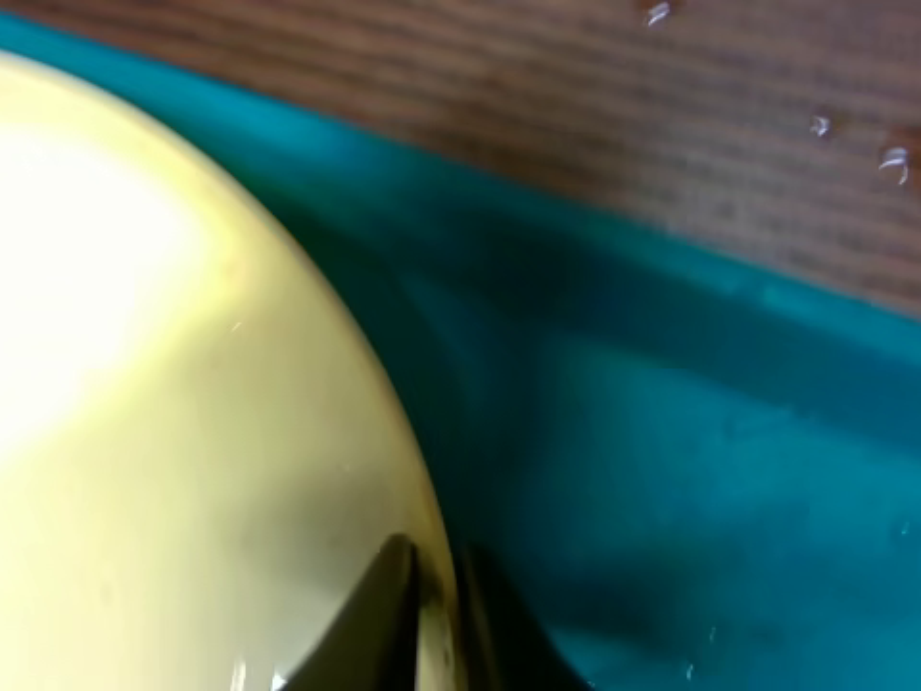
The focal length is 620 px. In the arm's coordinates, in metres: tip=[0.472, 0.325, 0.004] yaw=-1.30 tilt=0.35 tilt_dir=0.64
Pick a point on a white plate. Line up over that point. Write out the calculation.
White plate: pixel (119, 423)
Going straight down, the gripper lands at: (434, 571)
Gap right in the image ≈ -0.052 m
Gap up in the image ≈ 0.021 m
Image right, in the arm's axes = (cos(yaw), sin(yaw)) = (cos(-1.30), sin(-1.30)) = (0.267, -0.964)
Image up, in the arm's axes = (-sin(yaw), cos(yaw)) = (0.964, 0.267)
Move = gap right × image right + gap up × image up = -0.052 × (0.267, -0.964) + 0.021 × (0.964, 0.267) = (0.006, 0.056) m
Goal = tip + move = (0.472, 0.325) + (0.006, 0.056) = (0.478, 0.381) m
Distance to move = √(0.006² + 0.056²) = 0.056 m
Lined up to begin with (within 0.02 m)? 0.056 ≥ 0.02, so no
